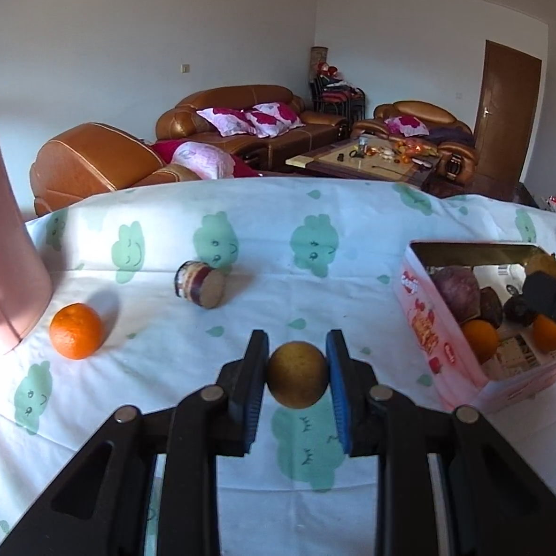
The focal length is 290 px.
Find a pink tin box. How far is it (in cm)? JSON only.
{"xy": [427, 326], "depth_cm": 19.4}
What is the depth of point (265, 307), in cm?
23.3
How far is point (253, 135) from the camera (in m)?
2.188
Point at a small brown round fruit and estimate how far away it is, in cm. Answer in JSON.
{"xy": [297, 373], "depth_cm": 9.9}
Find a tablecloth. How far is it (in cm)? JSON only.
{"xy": [258, 227], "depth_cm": 26.3}
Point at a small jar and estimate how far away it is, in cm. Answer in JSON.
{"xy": [200, 278], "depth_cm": 21.3}
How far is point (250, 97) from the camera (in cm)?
265.5
